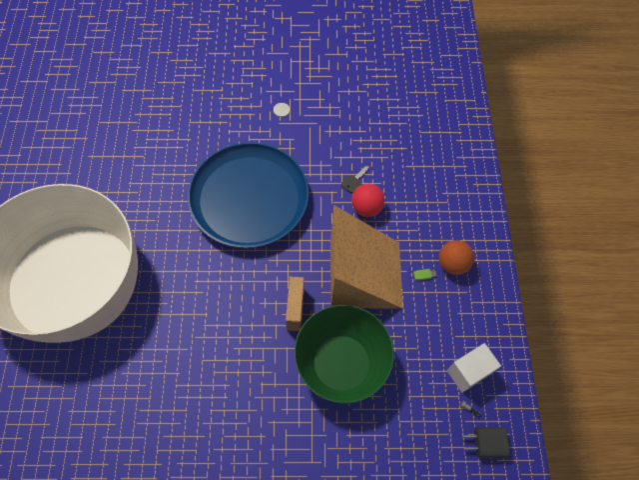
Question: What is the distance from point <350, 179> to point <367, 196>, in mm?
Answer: 64 millimeters

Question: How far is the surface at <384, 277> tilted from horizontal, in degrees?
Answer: 48 degrees

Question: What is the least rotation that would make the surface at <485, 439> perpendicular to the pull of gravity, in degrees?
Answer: 0 degrees

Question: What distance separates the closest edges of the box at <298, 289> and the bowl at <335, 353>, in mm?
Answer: 9 millimeters

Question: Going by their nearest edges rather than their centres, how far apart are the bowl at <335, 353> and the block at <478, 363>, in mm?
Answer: 70 millimeters

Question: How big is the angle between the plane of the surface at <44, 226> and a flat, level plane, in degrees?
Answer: 72 degrees

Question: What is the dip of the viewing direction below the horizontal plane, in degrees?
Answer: 64 degrees

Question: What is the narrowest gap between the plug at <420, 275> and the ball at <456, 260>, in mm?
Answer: 10 millimeters

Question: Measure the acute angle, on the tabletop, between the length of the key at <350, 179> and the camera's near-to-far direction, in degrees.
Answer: 38 degrees

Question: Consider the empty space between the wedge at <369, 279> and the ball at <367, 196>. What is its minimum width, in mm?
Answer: 29 millimeters

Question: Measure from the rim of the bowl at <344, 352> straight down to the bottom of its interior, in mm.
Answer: 48 millimeters

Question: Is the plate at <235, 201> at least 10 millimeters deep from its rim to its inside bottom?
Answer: yes

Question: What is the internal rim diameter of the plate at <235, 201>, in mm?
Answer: 152 millimeters

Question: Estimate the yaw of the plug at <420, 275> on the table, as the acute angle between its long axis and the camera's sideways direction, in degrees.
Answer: 9 degrees

